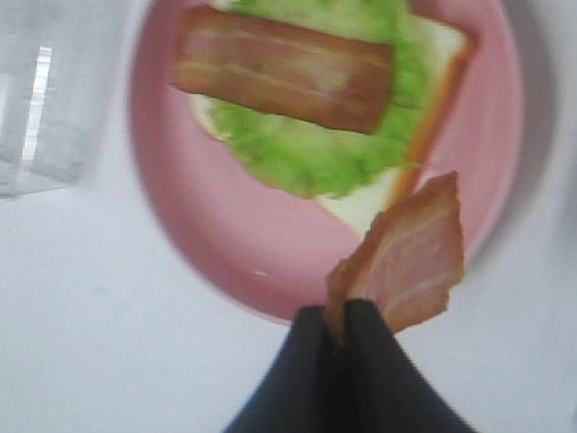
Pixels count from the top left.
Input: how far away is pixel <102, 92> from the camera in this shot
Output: Roughly 15.7 inches from the viewpoint.
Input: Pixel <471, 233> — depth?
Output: Estimated at 11.1 inches.
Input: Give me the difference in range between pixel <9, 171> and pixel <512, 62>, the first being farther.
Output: Pixel <9, 171> is farther by 6.2 inches.
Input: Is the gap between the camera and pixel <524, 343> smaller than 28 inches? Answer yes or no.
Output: Yes
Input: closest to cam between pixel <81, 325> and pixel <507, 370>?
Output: Pixel <507, 370>.
